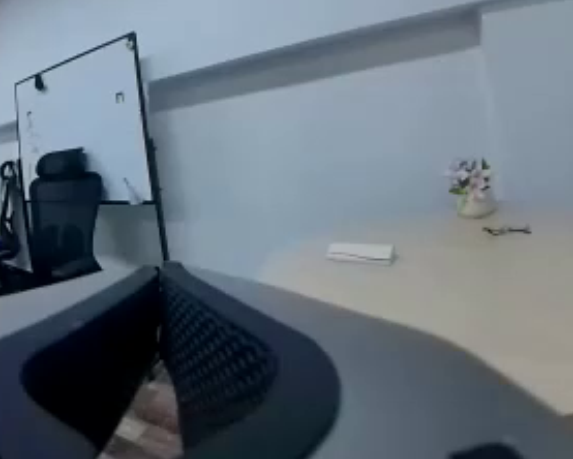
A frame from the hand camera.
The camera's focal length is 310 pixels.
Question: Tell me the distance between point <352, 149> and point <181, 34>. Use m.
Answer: about 1.03m

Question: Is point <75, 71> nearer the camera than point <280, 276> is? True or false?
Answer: false

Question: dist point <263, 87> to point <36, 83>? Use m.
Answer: about 1.55m

